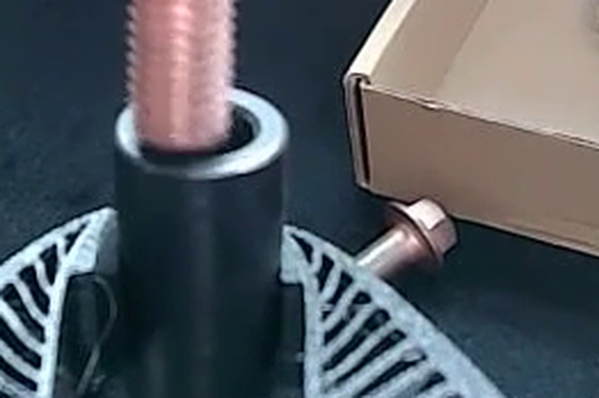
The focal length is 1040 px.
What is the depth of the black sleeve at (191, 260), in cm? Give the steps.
True size ≈ 1.9 cm
Opposite edges: (120, 257), (280, 265)
Apparent size = √((280 - 120)² + (265 - 257)²) = 160 px
Distance from the camera = focal length × true size / apparent size = 1040 × 1.9 / 160 = 12.3 cm
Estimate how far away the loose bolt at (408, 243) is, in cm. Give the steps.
True size ≈ 1.4 cm
Opposite edges: (389, 229), (437, 263)
Apparent size = √((437 - 389)² + (263 - 229)²) = 59 px
Distance from the camera = focal length × true size / apparent size = 1040 × 1.4 / 59 = 24.7 cm
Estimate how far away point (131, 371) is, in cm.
12.6
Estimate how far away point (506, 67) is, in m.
0.304
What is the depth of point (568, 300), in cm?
24.6
